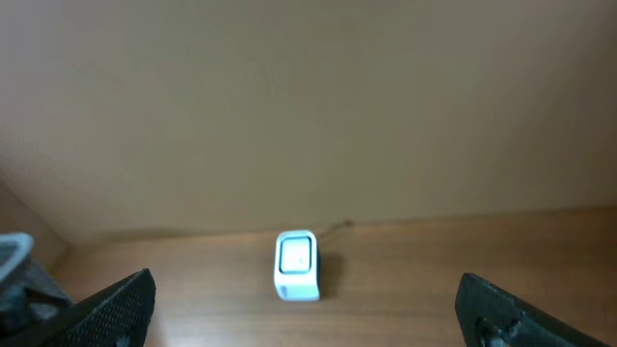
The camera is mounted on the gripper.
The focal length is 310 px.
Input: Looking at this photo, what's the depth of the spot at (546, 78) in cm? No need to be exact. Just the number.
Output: 50
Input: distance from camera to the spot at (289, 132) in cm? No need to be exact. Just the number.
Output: 63
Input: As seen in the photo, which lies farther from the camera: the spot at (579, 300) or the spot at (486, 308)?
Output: spot at (579, 300)
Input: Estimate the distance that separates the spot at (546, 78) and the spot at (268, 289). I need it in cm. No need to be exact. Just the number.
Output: 66
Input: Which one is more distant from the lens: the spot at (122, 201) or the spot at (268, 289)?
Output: spot at (122, 201)
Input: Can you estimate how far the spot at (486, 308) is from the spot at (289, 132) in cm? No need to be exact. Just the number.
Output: 57
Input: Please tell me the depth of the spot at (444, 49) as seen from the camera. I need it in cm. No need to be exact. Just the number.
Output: 49
